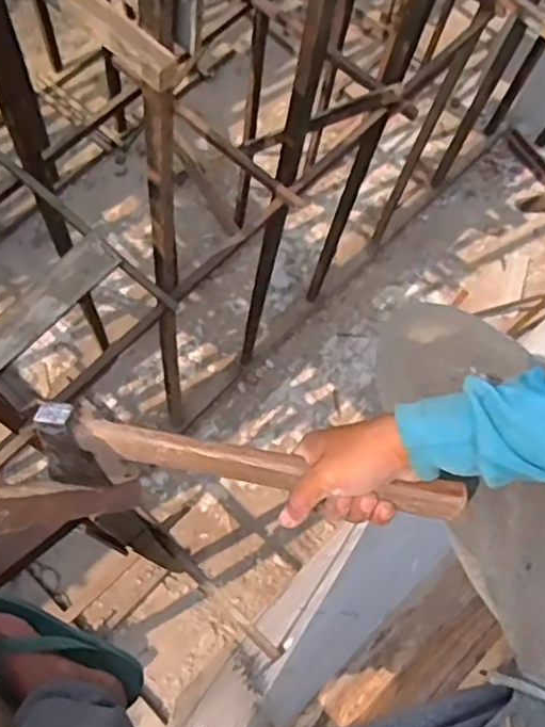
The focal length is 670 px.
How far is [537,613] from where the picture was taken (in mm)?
478

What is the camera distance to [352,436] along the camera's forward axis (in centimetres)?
48.7

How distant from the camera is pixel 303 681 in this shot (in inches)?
54.25

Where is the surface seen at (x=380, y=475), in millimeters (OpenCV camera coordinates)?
(76, 81, 477)

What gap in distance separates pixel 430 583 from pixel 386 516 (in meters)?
0.452

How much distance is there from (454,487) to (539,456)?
0.231 ft

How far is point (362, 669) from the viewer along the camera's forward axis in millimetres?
870

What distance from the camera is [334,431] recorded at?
505 millimetres

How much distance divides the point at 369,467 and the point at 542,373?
0.130m

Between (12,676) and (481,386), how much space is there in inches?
25.64

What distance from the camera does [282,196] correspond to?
7.645 feet

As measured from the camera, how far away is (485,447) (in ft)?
1.477

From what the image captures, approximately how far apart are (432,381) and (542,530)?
0.157 meters

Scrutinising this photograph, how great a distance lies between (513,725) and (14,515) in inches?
14.71

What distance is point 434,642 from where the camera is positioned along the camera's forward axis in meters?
0.877

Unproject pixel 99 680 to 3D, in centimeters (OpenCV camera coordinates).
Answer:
(-20.5, 37.8, 76.0)

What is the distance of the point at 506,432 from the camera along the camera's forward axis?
17.55 inches

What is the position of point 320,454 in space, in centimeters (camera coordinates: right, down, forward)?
(3.5, 6.9, 49.4)
